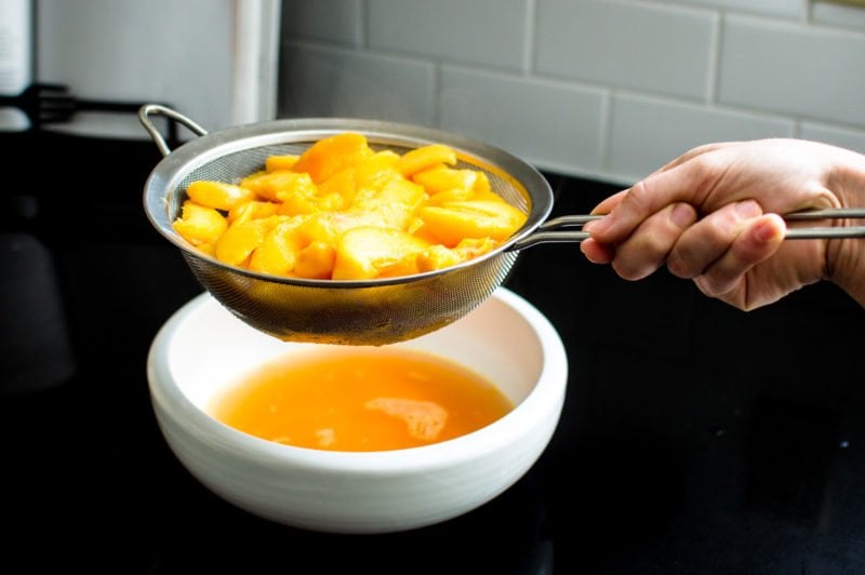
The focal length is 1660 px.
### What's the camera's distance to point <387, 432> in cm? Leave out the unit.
89.4

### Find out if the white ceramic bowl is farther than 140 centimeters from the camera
no

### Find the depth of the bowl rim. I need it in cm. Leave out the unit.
79.9

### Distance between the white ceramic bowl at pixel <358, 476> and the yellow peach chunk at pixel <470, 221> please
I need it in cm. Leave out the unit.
14.6

